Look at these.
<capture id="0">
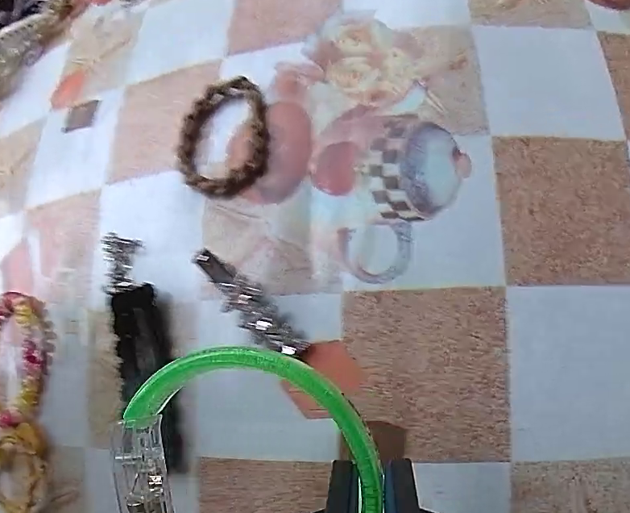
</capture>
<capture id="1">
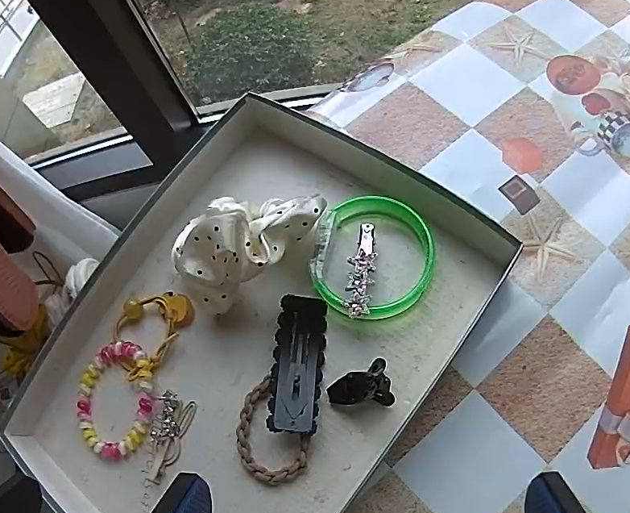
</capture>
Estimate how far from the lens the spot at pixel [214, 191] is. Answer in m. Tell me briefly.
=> Maybe 0.347 meters.
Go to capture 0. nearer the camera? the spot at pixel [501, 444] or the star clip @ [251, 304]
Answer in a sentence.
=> That's the spot at pixel [501, 444].
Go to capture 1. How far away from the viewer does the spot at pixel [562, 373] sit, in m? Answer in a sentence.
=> It's about 0.263 meters away.
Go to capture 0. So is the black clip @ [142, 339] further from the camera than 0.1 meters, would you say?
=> Yes
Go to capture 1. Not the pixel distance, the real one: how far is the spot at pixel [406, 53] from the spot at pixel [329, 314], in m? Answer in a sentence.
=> I'd say 0.228 meters.
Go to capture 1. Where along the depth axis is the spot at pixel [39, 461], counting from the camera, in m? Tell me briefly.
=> Depth: 0.284 meters.
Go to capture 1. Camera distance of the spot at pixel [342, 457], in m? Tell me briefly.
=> Depth: 0.263 meters.
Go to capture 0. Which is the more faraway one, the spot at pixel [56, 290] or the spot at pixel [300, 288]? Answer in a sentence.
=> The spot at pixel [56, 290] is farther.
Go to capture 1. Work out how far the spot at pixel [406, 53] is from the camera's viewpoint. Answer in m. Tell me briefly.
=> 0.379 meters, roughly.
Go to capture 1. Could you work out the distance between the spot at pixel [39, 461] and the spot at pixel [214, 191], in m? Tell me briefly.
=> About 0.226 meters apart.
